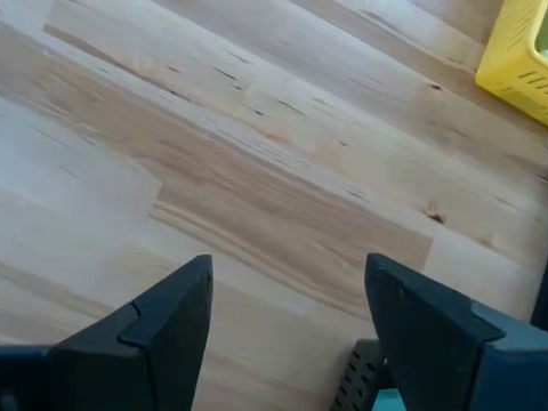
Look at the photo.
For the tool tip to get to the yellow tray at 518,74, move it 14.8 cm right, 5.3 cm up and 14.2 cm forward.
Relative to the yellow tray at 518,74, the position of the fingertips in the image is lower.
